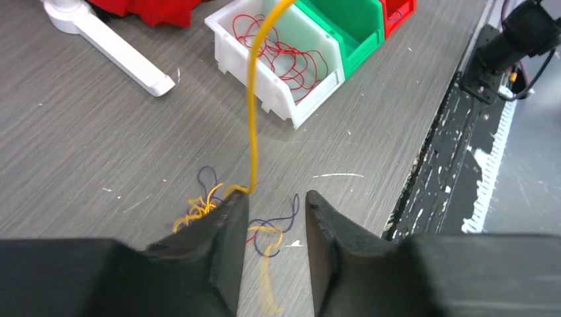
Along the gripper's forward direction, how far do the fingertips have left to the white bin near (290, 99)?
a. 0.153 m b. 0.215 m
-> b.
How far to the left or right of where the gripper is pointing is the white bin near (290, 99)?
-> Right: 0.016 m
